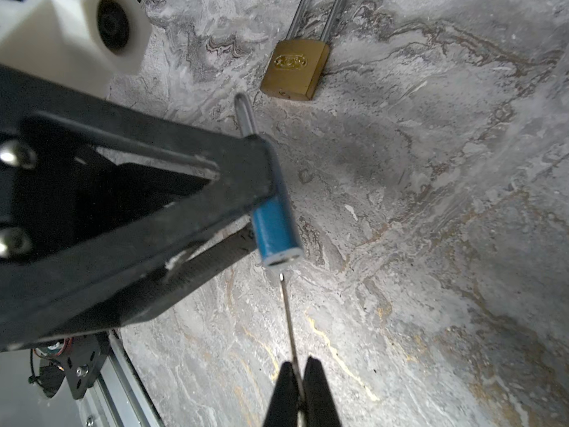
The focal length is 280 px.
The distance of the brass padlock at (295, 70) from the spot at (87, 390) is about 39.0 centimeters.
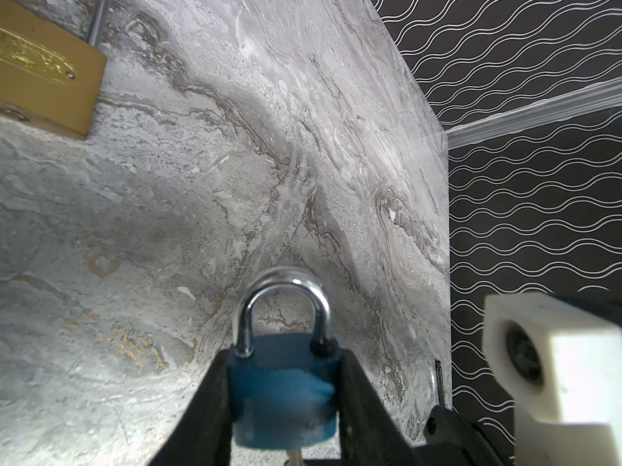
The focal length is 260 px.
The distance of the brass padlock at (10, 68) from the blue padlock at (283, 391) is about 16.5 centimeters.
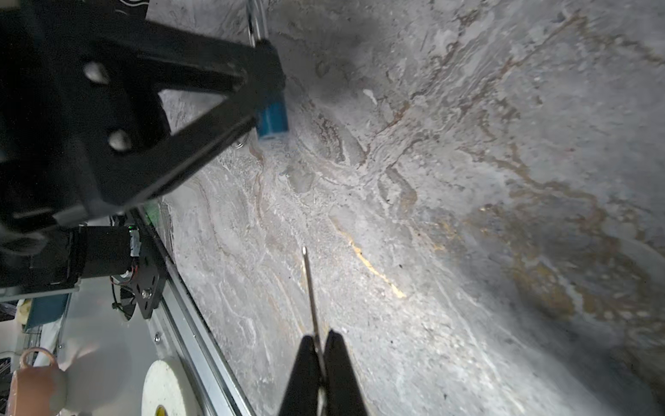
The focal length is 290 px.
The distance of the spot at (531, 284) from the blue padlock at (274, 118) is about 12.7 centimeters.
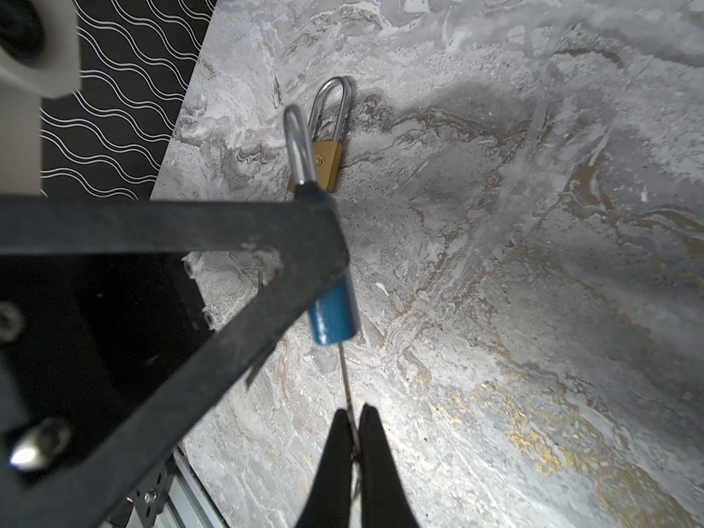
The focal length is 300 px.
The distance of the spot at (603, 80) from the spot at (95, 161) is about 70.0 centimeters.
